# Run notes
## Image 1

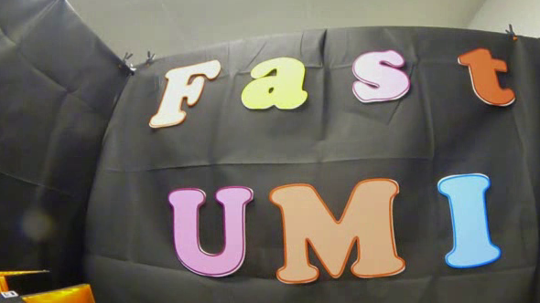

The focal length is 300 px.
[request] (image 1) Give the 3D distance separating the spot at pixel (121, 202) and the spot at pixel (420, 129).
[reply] About 106.7 cm.
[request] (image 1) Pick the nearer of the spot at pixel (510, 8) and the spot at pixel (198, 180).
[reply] Pretty sure it's the spot at pixel (198, 180).
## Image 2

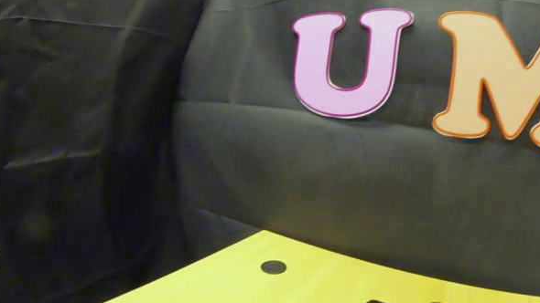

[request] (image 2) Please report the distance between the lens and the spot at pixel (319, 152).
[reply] Depth: 71.4 cm.
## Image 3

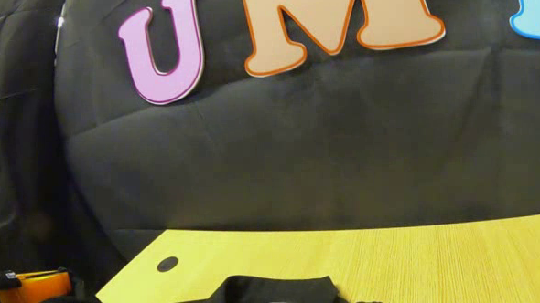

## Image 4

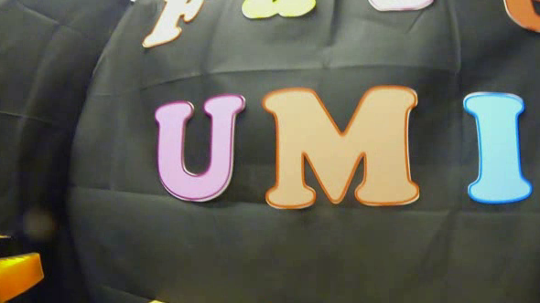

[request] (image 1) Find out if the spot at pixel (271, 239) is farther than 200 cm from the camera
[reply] no
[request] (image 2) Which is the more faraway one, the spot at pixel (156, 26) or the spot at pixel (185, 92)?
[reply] The farther one is the spot at pixel (185, 92).
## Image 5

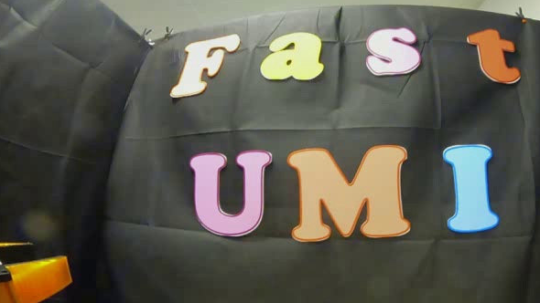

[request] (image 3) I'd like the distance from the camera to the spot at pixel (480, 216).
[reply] Approximately 44.9 cm.
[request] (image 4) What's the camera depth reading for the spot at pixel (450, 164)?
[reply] Maybe 57.3 cm.
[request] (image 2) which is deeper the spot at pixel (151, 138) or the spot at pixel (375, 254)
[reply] The spot at pixel (151, 138) is further away.
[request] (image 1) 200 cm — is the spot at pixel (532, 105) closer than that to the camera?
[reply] yes
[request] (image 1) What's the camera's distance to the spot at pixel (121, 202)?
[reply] Looks like 102.4 cm.
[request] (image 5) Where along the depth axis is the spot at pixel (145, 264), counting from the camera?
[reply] Roughly 100.1 cm.
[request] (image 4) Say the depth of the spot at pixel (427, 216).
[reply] 56.8 cm or so.
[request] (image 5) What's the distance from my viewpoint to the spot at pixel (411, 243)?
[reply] Maybe 73.9 cm.
